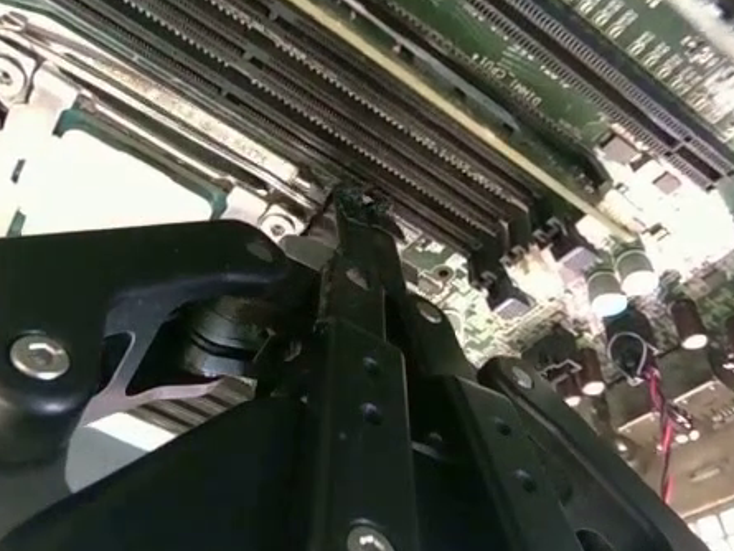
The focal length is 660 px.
Prompt: From the camera, how far is the spot at pixel (404, 37) (inches)? Leave out the unit.
Response: 5.1

Prompt: Say the depth of the spot at pixel (686, 502). [inches] Leave out the unit.
Response: 7.1

Prompt: Please identify which of the spot at pixel (617, 327) and the spot at pixel (233, 203) is nearest the camera.
Response: spot at pixel (233, 203)

Prompt: is the spot at pixel (109, 198) more distant from the lens than the spot at pixel (101, 251)
Return a boolean.
Response: true

